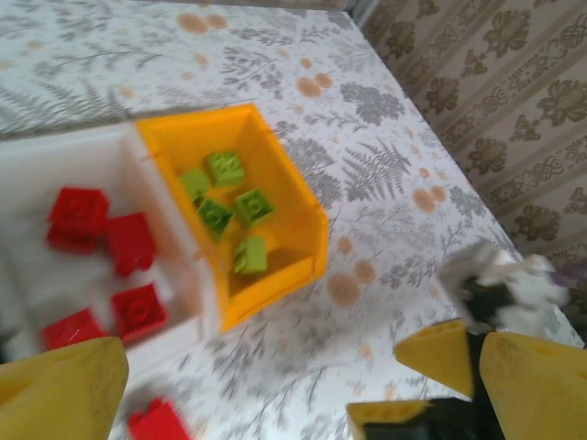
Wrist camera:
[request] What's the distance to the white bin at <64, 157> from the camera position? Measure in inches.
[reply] roughly 10.3 in
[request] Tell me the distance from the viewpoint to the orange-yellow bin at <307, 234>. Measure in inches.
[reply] roughly 13.5 in
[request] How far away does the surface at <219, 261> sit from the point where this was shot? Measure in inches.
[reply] roughly 10.3 in
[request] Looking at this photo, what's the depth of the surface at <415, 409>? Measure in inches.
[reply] roughly 7.3 in
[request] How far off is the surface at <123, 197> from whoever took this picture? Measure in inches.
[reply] roughly 13.0 in
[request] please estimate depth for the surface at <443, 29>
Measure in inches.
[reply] roughly 24.5 in
